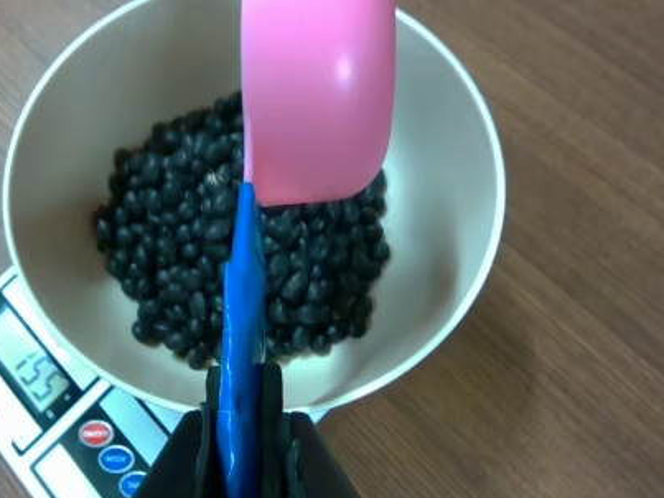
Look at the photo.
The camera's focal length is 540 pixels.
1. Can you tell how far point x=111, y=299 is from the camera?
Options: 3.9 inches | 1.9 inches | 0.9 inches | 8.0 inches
8.0 inches
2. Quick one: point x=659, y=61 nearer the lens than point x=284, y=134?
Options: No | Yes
No
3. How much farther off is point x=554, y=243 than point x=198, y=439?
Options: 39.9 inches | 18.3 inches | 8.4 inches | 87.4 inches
8.4 inches
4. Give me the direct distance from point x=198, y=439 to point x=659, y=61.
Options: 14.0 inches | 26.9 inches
14.0 inches
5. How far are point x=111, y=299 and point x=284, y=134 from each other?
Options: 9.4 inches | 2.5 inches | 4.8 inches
4.8 inches
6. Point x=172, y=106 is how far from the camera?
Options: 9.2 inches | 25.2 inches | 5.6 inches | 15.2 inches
9.2 inches
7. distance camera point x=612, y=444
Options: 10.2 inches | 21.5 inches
10.2 inches
